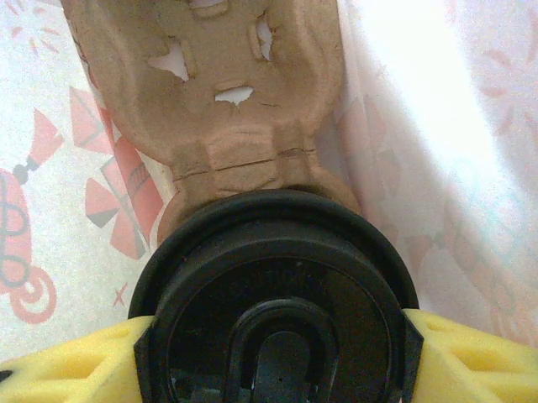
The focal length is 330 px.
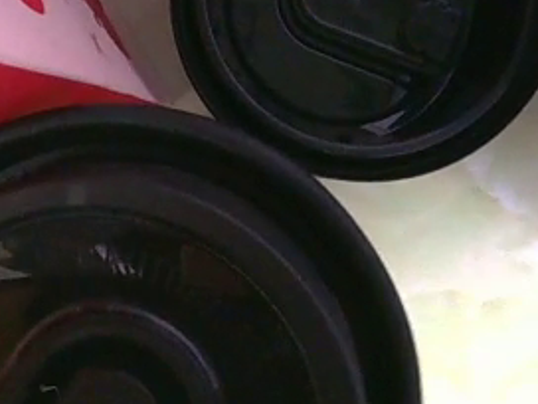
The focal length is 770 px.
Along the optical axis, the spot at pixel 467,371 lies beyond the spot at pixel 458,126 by 42 millimetres.
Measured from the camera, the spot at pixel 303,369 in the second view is 102 millimetres away.
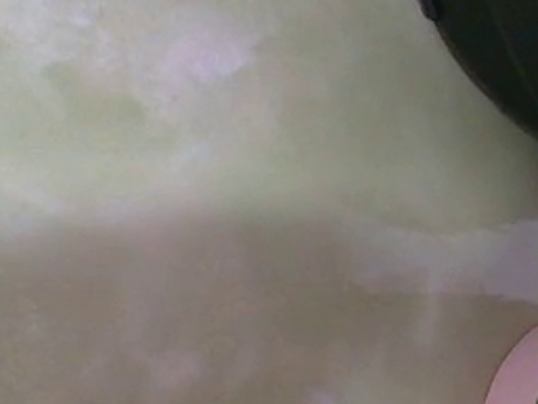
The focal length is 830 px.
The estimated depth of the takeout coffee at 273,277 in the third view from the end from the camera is 80 millimetres.
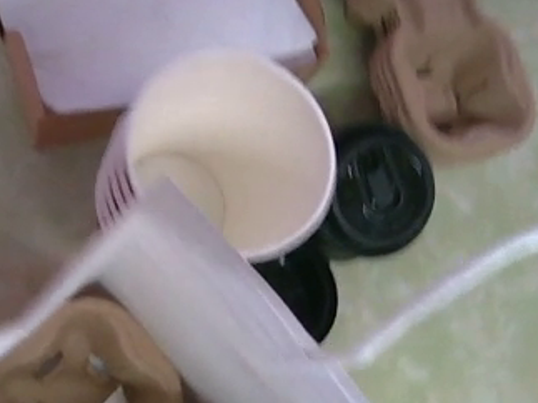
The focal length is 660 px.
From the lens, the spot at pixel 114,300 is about 377 millimetres away.
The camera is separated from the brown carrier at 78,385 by 384 millimetres.
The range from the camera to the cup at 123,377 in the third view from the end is 97 millimetres.
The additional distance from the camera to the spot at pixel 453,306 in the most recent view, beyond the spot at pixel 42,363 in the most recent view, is 137 millimetres.
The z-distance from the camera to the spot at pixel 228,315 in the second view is 101 millimetres.
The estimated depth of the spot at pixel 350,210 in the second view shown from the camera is 221 millimetres.
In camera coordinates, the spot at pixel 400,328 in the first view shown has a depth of 83 millimetres.
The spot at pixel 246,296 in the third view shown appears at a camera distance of 115 millimetres.
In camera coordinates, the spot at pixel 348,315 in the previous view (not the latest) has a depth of 123 millimetres.
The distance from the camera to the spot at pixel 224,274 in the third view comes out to 114 millimetres.
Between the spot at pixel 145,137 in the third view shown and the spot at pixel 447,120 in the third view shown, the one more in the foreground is the spot at pixel 145,137 in the third view shown.
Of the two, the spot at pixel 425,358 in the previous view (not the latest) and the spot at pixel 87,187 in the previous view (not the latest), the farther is the spot at pixel 425,358 in the previous view (not the latest).
